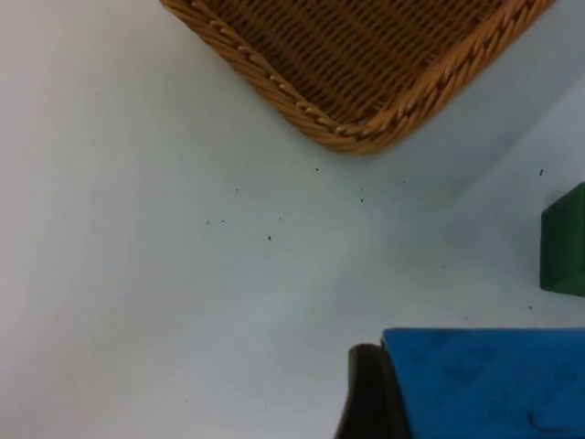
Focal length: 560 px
20 centimetres — is the point at (297, 157) closer than that to the camera?
Options: No | Yes
No
Estimate depth: the point at (551, 289).
Options: 32.2 centimetres | 49.3 centimetres
32.2 centimetres
Camera distance of the point at (306, 37)?
Options: 23.9 centimetres | 36.7 centimetres
36.7 centimetres
More than 20 centimetres between the camera and the point at (438, 39)?
Options: Yes | No
Yes
What depth does the camera see the point at (278, 215) at?
Options: 20.1 centimetres | 33.7 centimetres
33.7 centimetres
Range to the point at (114, 91)?
Options: 76.9 centimetres | 36.1 centimetres
36.1 centimetres
distance camera the point at (79, 206)
Options: 131.4 centimetres | 83.4 centimetres | 33.6 centimetres | 52.9 centimetres
33.6 centimetres
